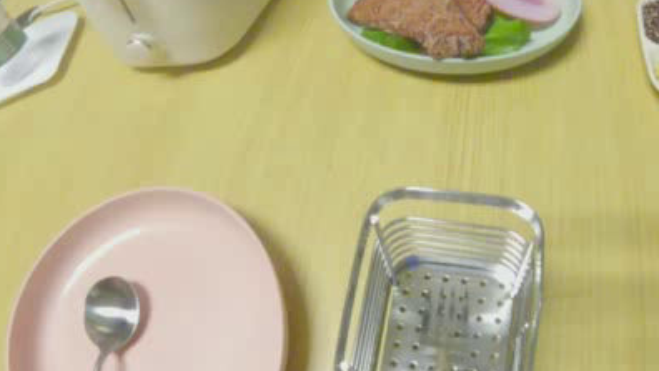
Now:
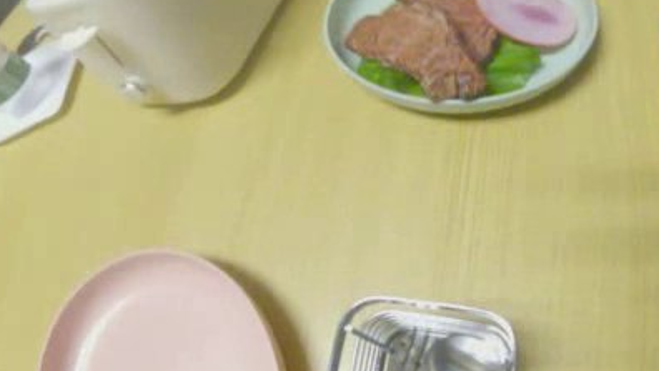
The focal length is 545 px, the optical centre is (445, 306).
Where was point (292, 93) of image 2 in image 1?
[292, 59]
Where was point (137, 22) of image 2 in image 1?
out of view
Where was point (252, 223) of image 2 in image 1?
[250, 173]
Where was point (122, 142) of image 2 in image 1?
[117, 104]
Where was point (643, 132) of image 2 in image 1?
[624, 96]
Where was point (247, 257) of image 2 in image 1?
[244, 205]
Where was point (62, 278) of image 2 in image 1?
[45, 233]
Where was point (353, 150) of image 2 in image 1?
[353, 108]
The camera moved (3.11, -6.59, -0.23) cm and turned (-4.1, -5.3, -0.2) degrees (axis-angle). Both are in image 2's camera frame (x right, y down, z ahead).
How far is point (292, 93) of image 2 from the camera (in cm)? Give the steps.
Match in image 1: (292, 59)
Lens distortion: too large to triangulate
Depth ≈ 37.7 cm
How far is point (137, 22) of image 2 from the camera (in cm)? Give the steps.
Match in image 1: out of view, so can't triangulate
Depth ≈ 26.6 cm
